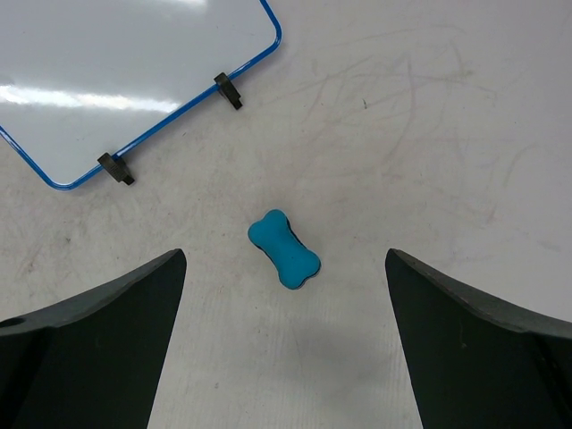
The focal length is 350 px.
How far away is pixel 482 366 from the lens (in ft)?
0.252

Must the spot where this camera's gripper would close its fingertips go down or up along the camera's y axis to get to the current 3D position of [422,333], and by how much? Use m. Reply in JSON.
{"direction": "down", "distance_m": 0.019}

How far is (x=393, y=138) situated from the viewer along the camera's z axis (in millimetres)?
357

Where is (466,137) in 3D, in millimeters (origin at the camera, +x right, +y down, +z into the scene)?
(179, -82, 345)

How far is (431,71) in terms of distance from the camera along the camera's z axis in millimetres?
375

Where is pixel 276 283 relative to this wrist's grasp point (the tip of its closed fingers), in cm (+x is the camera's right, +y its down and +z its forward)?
(-0.8, 4.3, 18.0)

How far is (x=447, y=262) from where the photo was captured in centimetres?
31.1

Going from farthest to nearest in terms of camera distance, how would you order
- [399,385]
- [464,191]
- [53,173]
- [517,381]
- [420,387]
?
[53,173]
[464,191]
[399,385]
[420,387]
[517,381]

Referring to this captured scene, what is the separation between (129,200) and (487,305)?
376mm

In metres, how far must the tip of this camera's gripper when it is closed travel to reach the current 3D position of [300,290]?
0.182

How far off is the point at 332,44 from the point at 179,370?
0.388 meters

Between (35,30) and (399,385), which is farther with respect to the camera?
(35,30)

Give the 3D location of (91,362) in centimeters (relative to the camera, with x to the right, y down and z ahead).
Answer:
(-4.6, 3.4, 8.1)

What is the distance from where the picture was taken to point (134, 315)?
0.103 m

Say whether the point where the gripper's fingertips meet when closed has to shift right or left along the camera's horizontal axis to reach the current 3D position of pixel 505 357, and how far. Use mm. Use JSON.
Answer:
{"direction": "right", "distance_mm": 45}

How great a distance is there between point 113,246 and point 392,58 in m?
0.370

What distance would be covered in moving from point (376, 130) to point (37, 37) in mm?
353

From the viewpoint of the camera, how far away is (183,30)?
36.6cm

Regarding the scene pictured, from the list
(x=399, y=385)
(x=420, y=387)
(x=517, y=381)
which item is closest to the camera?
(x=517, y=381)

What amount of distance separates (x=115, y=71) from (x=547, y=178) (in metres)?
0.440

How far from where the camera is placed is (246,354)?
0.314 meters

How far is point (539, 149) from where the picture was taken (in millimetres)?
330

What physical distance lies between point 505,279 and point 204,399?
0.284 meters

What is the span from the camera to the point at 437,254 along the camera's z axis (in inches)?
12.38

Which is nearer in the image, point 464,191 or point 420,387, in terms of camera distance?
point 420,387

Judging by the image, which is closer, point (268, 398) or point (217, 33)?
point (268, 398)

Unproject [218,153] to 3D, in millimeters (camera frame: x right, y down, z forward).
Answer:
(-76, -73, 386)
